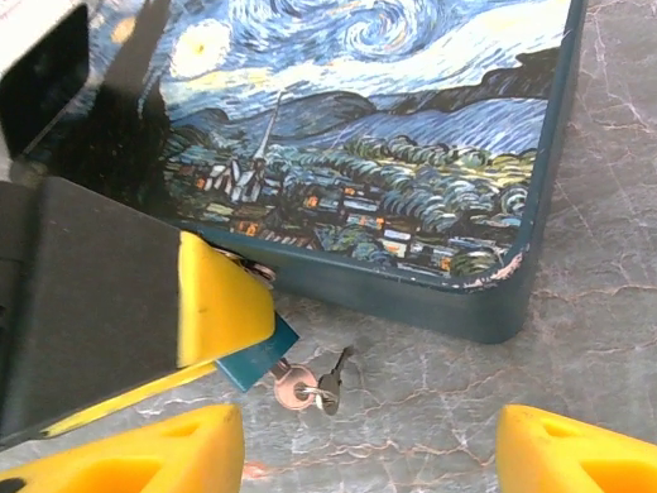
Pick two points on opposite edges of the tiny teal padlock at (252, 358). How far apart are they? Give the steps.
True size: about 2.6 cm
Edges: (229, 378), (290, 327)
Apparent size = sqrt((290 - 229)^2 + (378 - 327)^2) = 80 px
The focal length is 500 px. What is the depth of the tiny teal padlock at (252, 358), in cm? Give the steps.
Distance from the camera = focal length * true size / apparent size = 500 * 2.6 / 80 = 16.2 cm
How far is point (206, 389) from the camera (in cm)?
20.5
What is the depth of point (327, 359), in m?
0.193
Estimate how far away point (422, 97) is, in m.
0.126
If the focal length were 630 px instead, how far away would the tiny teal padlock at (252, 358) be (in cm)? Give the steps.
Distance from the camera = focal length * true size / apparent size = 630 * 2.6 / 80 = 20.5 cm
